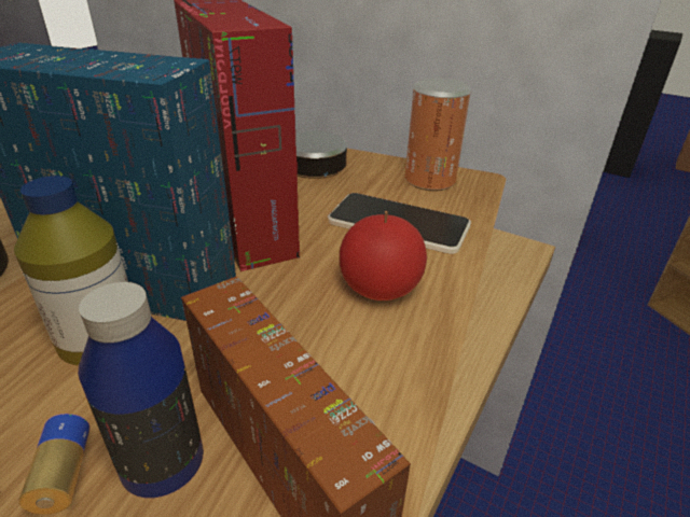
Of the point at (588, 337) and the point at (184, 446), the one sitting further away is the point at (588, 337).
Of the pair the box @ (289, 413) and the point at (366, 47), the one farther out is the point at (366, 47).
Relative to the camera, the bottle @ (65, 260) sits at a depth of 32.8 centimeters.
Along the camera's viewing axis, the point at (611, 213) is 237.8 centimeters out.
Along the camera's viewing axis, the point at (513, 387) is 109.1 centimeters out.
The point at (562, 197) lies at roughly 83.8 centimeters from the camera.
